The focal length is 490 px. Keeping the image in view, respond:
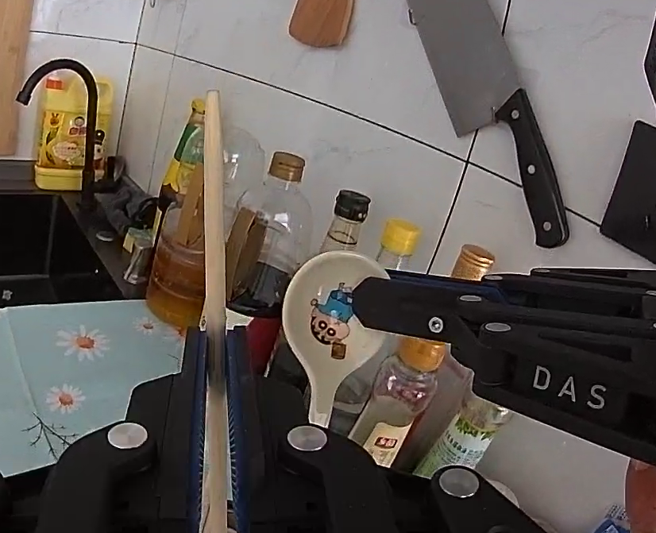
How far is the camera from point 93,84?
0.735 m

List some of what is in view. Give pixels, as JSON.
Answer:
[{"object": "single pale wooden chopstick", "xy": [213, 197]}]

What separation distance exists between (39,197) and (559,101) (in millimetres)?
893

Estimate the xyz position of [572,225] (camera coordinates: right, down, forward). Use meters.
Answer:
(0.198, -0.028, 0.358)

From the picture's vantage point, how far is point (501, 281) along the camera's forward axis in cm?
17.2

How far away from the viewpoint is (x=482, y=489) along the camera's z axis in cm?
7.4

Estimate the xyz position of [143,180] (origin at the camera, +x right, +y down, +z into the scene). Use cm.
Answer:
(-35.4, -16.5, 88.9)

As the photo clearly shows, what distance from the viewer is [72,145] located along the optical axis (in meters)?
0.841

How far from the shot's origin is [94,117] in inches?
30.49

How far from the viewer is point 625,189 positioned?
31.5 cm

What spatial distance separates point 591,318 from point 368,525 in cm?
8.7

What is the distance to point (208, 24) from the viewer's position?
69.4cm

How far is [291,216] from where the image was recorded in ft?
1.634

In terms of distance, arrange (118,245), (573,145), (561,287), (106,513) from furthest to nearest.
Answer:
(118,245)
(573,145)
(561,287)
(106,513)

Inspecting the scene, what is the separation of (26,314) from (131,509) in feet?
1.817

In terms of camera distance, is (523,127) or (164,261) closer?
(523,127)

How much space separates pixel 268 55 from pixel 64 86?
470 millimetres

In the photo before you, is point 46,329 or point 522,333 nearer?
point 522,333
